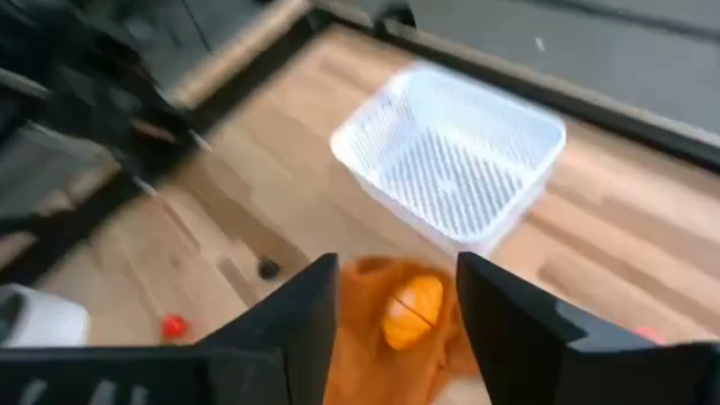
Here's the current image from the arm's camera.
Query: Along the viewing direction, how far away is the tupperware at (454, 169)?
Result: 43.3 cm
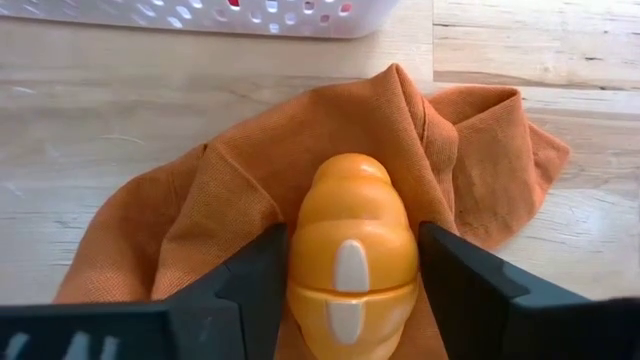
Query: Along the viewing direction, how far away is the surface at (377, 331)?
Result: 8.8 cm
